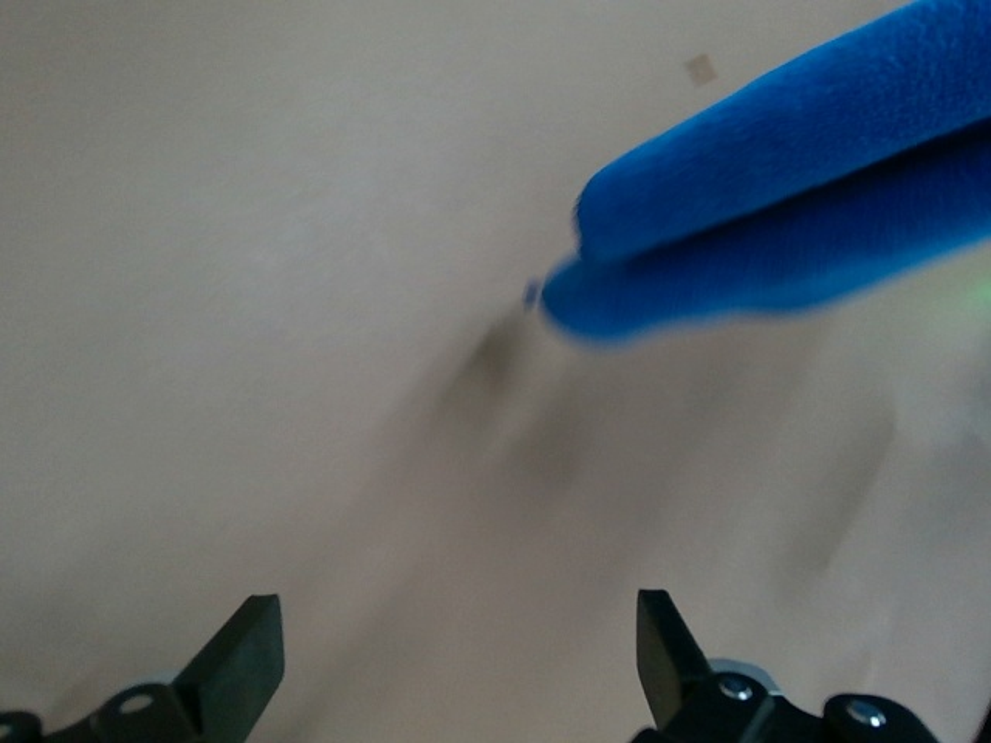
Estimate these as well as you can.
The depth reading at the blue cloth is 183 mm.
